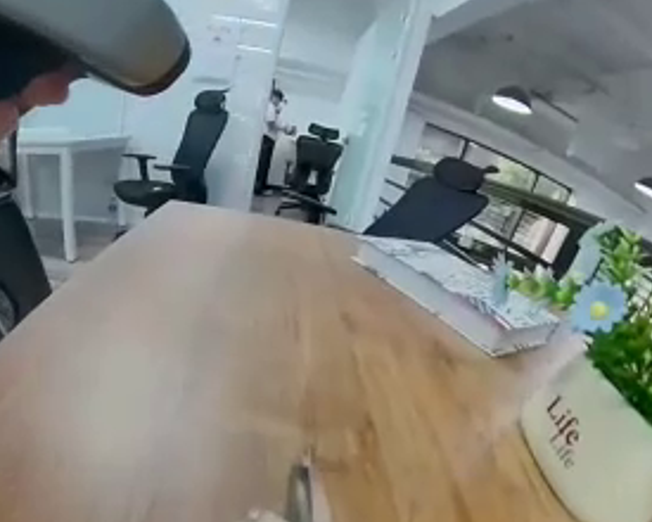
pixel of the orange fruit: no orange fruit in view
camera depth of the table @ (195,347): 24 centimetres
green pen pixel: not found
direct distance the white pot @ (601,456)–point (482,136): 593 centimetres
